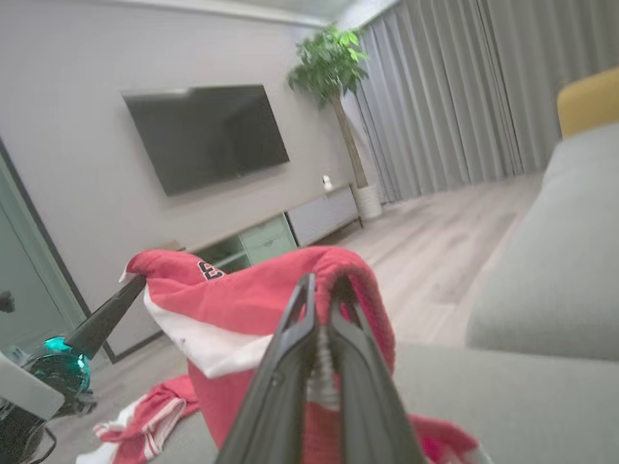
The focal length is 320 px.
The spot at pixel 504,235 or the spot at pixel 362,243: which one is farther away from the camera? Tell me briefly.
My answer is the spot at pixel 362,243.

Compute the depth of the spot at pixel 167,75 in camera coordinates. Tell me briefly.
Approximately 2.48 m.

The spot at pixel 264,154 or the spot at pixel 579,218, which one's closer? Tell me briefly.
The spot at pixel 579,218 is closest.

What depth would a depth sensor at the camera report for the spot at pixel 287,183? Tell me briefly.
I'd say 3.16 m.

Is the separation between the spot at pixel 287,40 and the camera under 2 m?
nope

